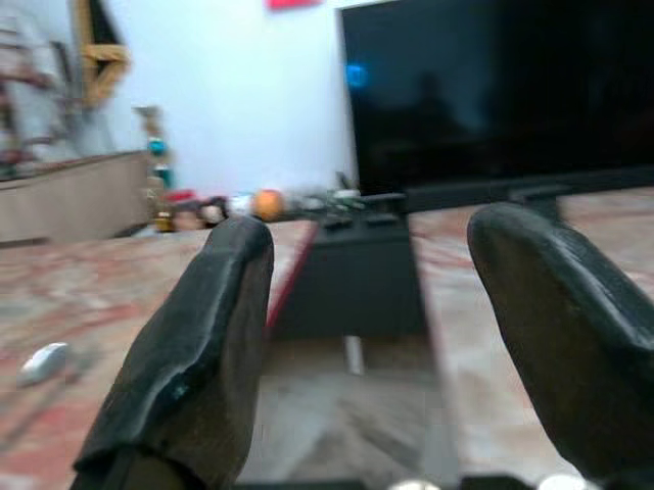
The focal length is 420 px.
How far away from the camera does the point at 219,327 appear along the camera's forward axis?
0.06 metres

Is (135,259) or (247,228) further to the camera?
(135,259)

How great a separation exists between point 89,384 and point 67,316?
0.23 metres

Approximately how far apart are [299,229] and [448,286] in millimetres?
410

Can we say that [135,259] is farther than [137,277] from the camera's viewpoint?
Yes

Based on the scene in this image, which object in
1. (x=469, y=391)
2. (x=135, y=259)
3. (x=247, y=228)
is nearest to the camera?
(x=247, y=228)

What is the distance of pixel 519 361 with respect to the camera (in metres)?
0.09

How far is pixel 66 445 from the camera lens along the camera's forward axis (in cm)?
35.4

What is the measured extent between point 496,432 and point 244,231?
291 millimetres

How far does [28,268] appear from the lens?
2.940 ft

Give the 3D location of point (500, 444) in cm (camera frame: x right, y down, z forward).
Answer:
(12.7, 14.5, 28.7)

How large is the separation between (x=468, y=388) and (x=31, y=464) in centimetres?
36.9

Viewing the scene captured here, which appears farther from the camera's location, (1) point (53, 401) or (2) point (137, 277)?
(2) point (137, 277)

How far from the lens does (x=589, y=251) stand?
0.231 feet

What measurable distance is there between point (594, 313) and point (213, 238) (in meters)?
0.07

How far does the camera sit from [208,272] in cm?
7.0

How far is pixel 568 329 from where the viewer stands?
6.6 cm

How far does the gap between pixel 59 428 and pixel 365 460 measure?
989 millimetres

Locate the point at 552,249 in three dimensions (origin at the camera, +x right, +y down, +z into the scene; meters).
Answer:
(0.041, 0.002, 0.072)

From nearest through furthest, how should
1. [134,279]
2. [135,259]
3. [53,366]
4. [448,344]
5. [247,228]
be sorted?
[247,228] < [448,344] < [53,366] < [134,279] < [135,259]

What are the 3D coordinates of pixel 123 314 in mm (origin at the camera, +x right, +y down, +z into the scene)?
(-288, 108, 593)

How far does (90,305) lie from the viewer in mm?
643

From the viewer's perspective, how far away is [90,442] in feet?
0.17
